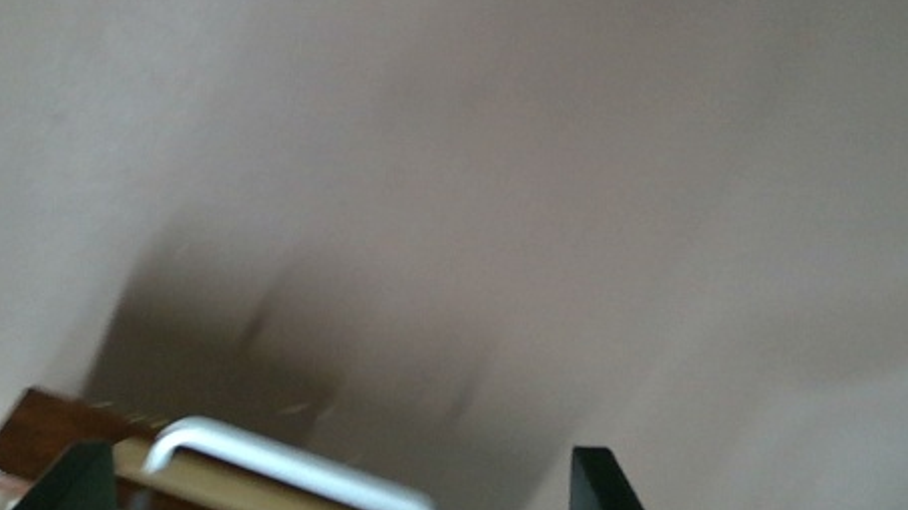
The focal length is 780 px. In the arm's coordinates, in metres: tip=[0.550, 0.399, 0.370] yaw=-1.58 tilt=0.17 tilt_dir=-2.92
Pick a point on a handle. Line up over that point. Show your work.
Handle: pixel (292, 472)
Going straight down, the gripper lands at: (357, 116)
Error right in the image ≈ -0.041 m
Error up in the image ≈ -0.171 m
Image right, in the arm's axes = (cos(yaw), sin(yaw)) = (cos(-1.58), sin(-1.58)) = (-0.009, -1.000)
Image up, in the arm's axes = (-sin(yaw), cos(yaw)) = (1.000, -0.009)
Move = error right · image right + error up · image up = -0.041 · (-0.009, -1.000) + (-0.171) · (1.000, -0.009) = (-0.171, 0.043) m
Goal = tip + move = (0.550, 0.399) + (-0.171, 0.043) = (0.379, 0.442) m
Distance to move = √((-0.171)² + 0.043²) = 0.176 m
Lined up to begin with (within 0.02 m)? 0.176 ≥ 0.02, so no
